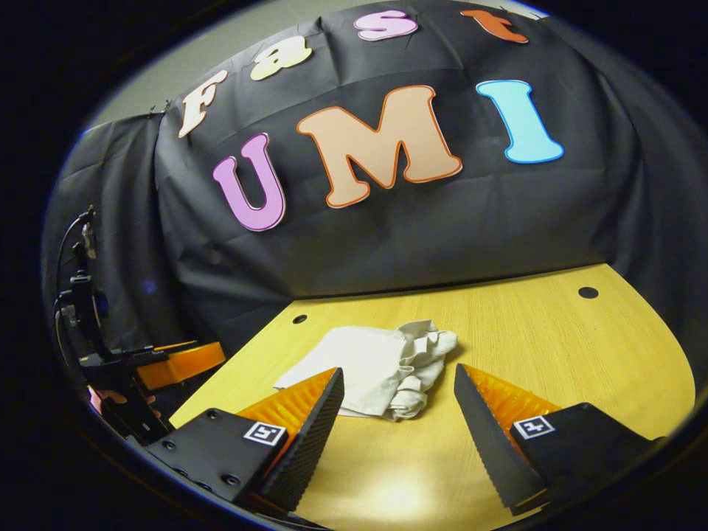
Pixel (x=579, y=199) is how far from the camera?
369 millimeters
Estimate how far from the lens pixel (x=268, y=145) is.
581 millimeters
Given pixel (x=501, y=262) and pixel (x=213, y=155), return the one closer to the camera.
pixel (x=501, y=262)
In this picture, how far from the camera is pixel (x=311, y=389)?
121 millimeters
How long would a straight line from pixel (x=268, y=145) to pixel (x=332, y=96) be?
236 millimeters
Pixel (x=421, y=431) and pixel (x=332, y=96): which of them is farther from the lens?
pixel (x=332, y=96)
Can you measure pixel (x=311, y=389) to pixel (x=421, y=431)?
267 millimeters
